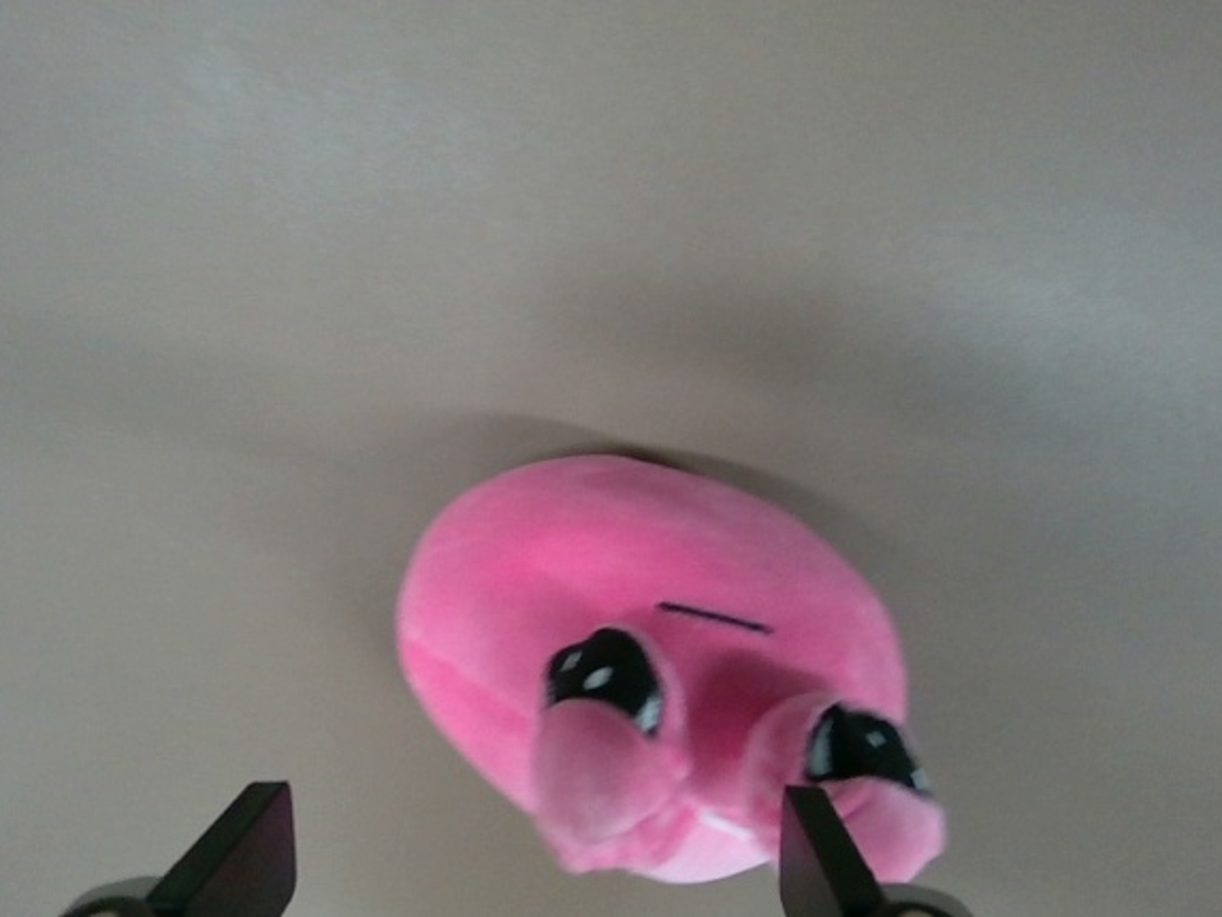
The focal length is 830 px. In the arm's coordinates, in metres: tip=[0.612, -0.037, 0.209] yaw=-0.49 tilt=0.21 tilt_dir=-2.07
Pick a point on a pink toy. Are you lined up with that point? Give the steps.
Pink toy: pixel (636, 645)
Where the gripper would land: (546, 730)
Offset right in the image ≈ 0.023 m
Offset up in the image ≈ 0.011 m
Image right, in the arm's axes = (cos(yaw), sin(yaw)) = (cos(-0.49), sin(-0.49)) = (0.882, -0.471)
Image up, in the arm's axes = (-sin(yaw), cos(yaw)) = (0.471, 0.882)
Move = offset right × image right + offset up × image up = 0.023 × (0.882, -0.471) + 0.011 × (0.471, 0.882) = (0.025, -0.001) m
Goal = tip + move = (0.612, -0.037) + (0.025, -0.001) = (0.637, -0.038) m
Distance to move = √(0.025² + (-0.001)²) = 0.025 m
Lined up (within 0.02 m)? 0.025 ≥ 0.02, so no
